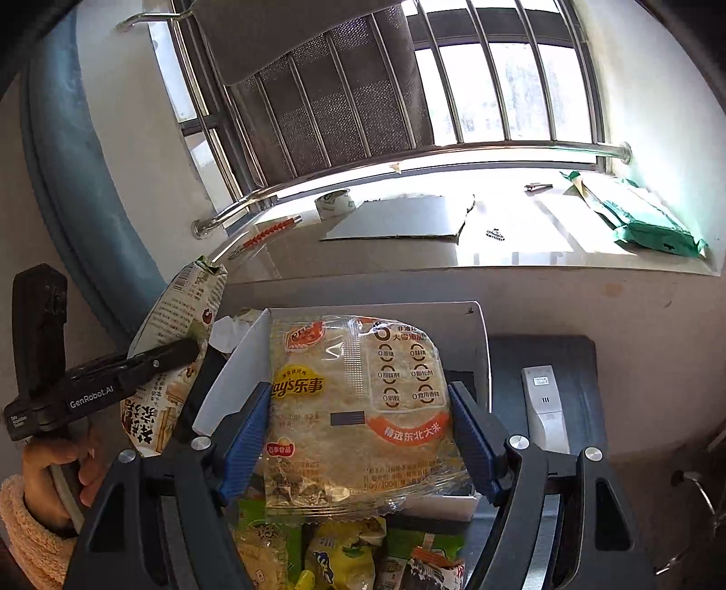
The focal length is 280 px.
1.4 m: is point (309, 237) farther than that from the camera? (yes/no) no
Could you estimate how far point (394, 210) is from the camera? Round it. roughly 56 cm
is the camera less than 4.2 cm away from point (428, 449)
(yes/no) no
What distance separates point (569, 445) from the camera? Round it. roughly 22 cm
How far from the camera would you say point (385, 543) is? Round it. roughly 20 cm
